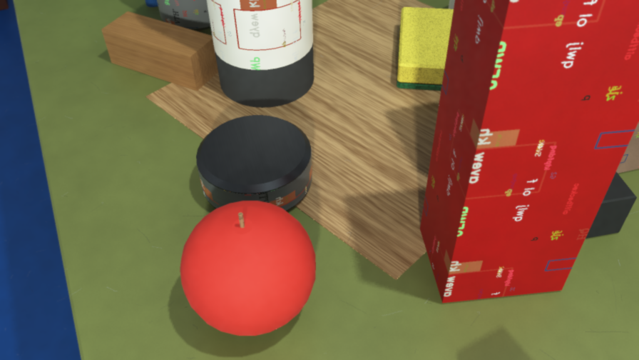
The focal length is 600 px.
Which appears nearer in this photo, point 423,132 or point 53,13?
point 423,132

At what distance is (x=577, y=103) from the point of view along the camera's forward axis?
0.280 m

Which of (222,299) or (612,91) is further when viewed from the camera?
(222,299)

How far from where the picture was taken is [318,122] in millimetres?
519

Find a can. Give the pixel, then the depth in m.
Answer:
[255, 162], 0.433 m

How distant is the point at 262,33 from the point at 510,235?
0.255m

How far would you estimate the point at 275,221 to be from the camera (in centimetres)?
34.6

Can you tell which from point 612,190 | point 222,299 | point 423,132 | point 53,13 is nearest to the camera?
point 222,299

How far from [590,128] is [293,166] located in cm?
20.4

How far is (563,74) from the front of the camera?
26.7 centimetres

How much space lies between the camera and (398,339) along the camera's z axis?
0.370 metres

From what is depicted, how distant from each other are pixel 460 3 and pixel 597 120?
0.087 metres

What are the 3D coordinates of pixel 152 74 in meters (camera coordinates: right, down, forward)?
(-0.158, -0.099, 0.570)

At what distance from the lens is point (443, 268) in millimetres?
375

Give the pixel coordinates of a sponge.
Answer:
(423, 47)

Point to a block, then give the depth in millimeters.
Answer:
(161, 50), 541 millimeters

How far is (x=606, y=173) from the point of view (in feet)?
1.040

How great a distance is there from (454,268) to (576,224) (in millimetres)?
73

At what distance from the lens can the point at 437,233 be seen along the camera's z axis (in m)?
0.383

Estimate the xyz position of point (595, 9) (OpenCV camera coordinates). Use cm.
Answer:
(11.2, -6.9, 24.6)
